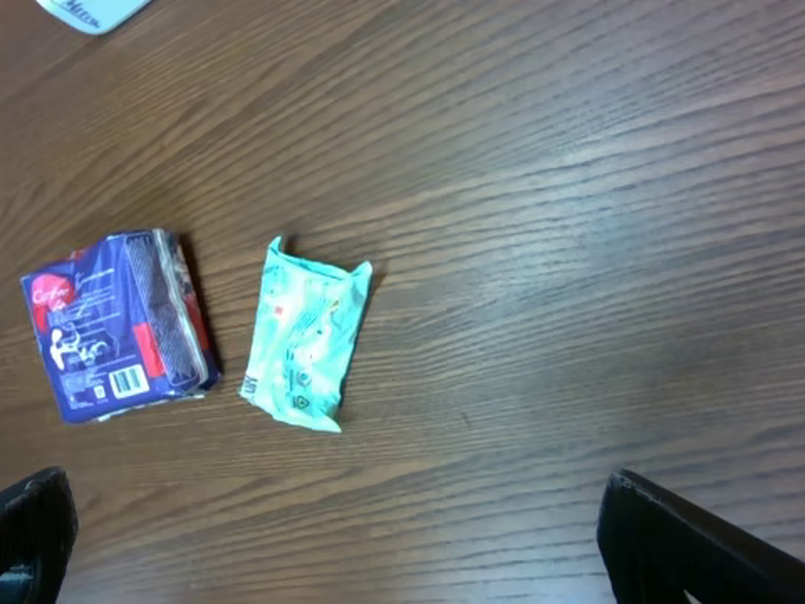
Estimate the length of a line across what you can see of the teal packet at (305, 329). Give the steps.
True size ≈ 10.8 cm
Endpoints: (286, 422), (320, 261)
Apparent size = √((320 − 286)² + (422 − 261)²) = 165 px
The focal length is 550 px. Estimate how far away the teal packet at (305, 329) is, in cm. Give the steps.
Depth = focal length × true size ÷ apparent size = 550 × 10.8 ÷ 165 = 36.0 cm
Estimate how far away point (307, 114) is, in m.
0.369
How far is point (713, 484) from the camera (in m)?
0.276
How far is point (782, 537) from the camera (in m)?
0.265
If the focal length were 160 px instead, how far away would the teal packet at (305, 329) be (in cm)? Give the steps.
Depth = focal length × true size ÷ apparent size = 160 × 10.8 ÷ 165 = 10.5 cm
